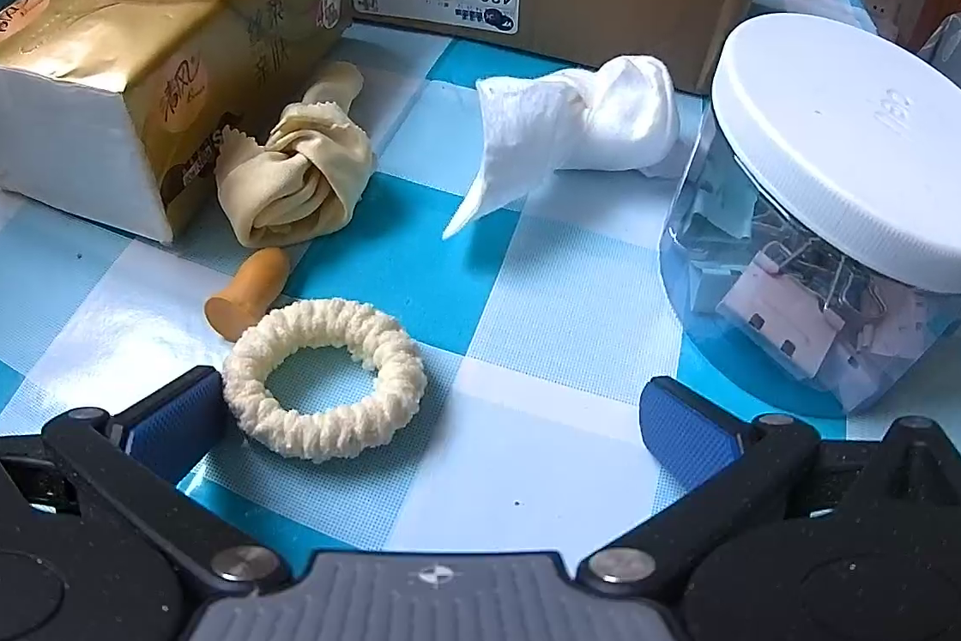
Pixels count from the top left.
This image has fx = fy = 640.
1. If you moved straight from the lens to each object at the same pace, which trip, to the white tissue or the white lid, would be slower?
The white tissue
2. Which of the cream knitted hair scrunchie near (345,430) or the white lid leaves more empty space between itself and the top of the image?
The cream knitted hair scrunchie
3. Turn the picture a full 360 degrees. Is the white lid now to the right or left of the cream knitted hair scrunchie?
Right
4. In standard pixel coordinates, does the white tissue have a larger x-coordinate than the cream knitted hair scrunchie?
Yes
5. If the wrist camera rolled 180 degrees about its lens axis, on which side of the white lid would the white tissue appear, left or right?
Right
